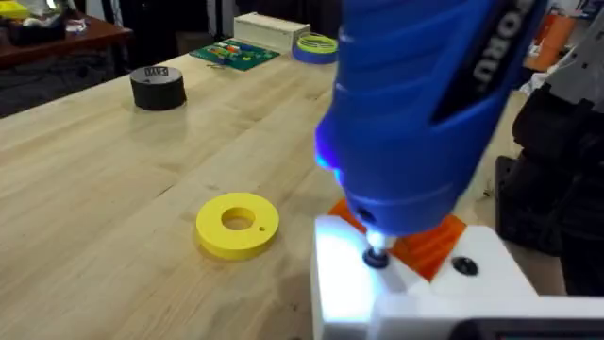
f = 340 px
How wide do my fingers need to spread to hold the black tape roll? ~8.2 cm
